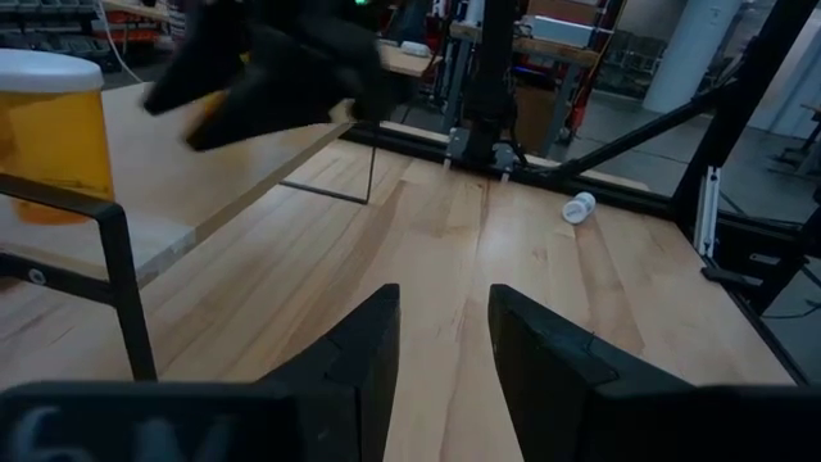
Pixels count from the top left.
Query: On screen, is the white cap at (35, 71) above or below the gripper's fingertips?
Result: above
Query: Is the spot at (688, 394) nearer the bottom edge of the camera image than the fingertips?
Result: yes
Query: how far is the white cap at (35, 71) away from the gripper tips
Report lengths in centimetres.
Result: 19 centimetres
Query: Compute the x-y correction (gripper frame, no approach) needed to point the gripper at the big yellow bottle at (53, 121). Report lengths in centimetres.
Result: 17 centimetres to the left and 4 centimetres up
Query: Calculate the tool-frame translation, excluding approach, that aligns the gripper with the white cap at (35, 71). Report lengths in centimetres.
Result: 16 centimetres to the left and 6 centimetres up
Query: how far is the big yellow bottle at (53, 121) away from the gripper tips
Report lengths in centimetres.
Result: 20 centimetres
